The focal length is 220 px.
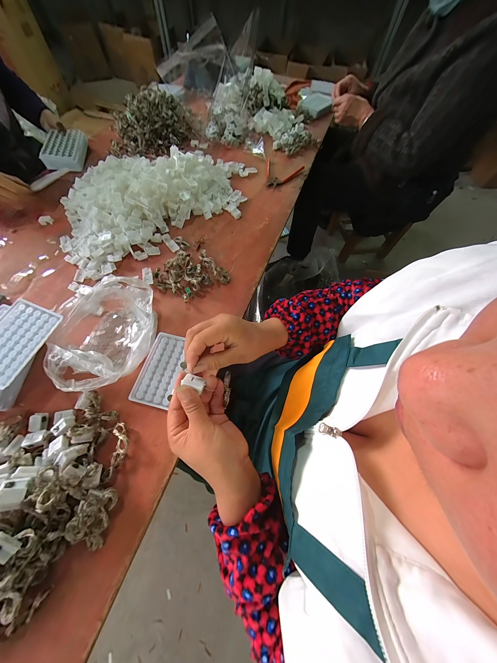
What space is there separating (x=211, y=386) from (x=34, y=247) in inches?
22.78

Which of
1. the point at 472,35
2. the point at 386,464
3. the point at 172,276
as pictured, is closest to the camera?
the point at 386,464

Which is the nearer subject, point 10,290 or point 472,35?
point 10,290

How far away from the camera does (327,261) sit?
3.120ft

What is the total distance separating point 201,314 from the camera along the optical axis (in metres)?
0.447

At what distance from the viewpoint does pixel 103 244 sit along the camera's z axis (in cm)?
48.9

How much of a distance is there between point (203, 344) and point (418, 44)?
44.40 inches

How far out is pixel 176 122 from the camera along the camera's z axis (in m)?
0.677

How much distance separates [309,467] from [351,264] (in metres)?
1.244

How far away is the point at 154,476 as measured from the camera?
32.4 cm

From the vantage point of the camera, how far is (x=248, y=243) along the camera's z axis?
543 millimetres

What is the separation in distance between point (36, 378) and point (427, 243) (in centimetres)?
195.4

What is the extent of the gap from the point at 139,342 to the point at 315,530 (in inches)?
13.91

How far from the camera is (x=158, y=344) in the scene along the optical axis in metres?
0.411

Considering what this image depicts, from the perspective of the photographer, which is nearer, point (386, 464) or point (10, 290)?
point (386, 464)

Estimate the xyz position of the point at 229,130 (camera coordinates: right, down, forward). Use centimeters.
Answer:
(-6.1, -65.1, 70.5)

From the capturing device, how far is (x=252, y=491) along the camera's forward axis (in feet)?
0.828

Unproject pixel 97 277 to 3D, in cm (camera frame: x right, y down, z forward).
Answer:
(-33.1, -11.8, 47.6)

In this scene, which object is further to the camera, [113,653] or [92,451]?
[113,653]

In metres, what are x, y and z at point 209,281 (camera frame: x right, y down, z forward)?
(-0.085, -0.109, 0.474)

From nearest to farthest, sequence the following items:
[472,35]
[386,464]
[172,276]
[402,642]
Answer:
[402,642]
[386,464]
[172,276]
[472,35]

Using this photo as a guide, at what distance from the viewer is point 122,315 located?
0.438m

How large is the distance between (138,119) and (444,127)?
0.876 meters
